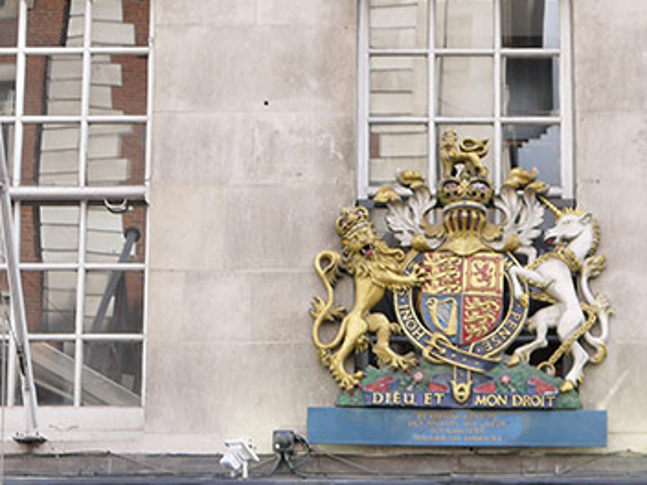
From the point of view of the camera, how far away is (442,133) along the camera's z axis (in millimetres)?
13636

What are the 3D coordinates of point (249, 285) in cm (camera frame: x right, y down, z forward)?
(-44, 26, 1320)

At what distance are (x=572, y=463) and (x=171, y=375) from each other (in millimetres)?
2419

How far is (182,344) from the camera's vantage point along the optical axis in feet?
43.2

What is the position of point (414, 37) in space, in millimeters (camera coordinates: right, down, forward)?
(567, -1272, 13800)

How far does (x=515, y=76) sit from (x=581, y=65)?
508 millimetres

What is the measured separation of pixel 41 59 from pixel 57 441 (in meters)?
2.41

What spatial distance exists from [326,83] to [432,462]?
2387mm

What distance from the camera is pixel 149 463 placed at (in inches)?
510

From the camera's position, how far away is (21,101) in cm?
1379

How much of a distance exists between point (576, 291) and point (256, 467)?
7.06 feet

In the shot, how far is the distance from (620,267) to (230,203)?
7.75 ft

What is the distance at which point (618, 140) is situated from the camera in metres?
13.3

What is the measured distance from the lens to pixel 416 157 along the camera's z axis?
1359 cm

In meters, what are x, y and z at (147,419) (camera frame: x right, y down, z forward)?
(-1.03, 1.05, 13.10)

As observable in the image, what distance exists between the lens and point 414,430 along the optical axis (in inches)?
508

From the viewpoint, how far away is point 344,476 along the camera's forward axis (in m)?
12.8

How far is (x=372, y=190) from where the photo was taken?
1352 centimetres
